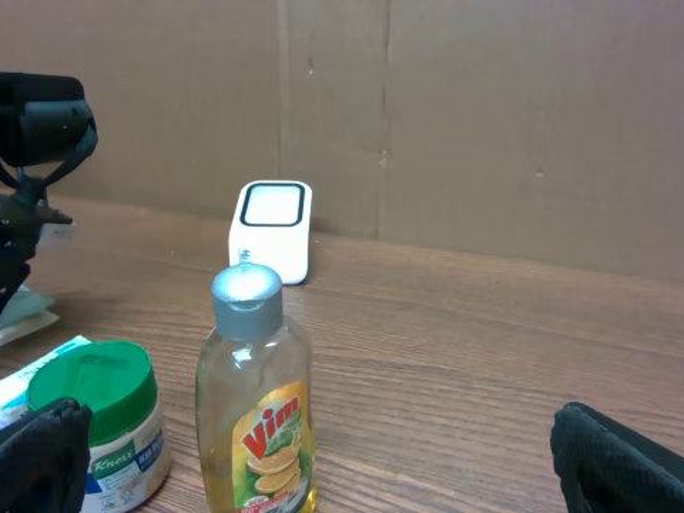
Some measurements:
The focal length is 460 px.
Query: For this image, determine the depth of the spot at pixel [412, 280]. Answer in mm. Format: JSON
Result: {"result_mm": 548}
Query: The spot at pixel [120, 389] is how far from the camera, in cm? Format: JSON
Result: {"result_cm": 24.9}
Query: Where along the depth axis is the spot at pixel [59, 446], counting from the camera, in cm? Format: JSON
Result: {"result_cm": 8.4}
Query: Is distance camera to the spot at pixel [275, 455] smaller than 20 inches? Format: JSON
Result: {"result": true}
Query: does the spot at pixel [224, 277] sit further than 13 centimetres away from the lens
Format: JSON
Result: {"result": true}
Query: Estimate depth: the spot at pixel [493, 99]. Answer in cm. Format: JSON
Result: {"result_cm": 53.9}
